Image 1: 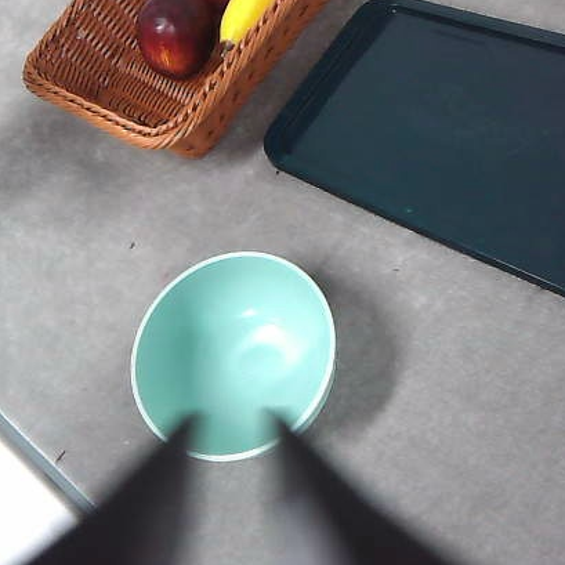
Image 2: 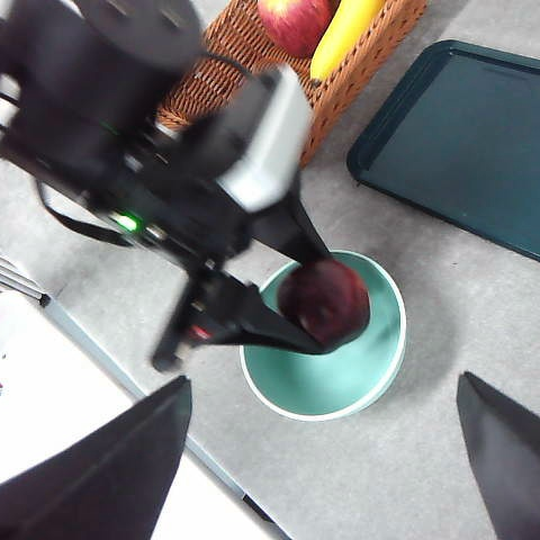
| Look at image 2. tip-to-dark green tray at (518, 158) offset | 15.3 cm to the right, 0.8 cm up, 30.2 cm forward |
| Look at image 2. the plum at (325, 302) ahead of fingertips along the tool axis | 14.7 cm |
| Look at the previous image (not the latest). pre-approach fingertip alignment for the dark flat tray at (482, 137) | 16.1 cm to the right, 1.2 cm up |
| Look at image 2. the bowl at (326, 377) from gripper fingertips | 26.5 cm |
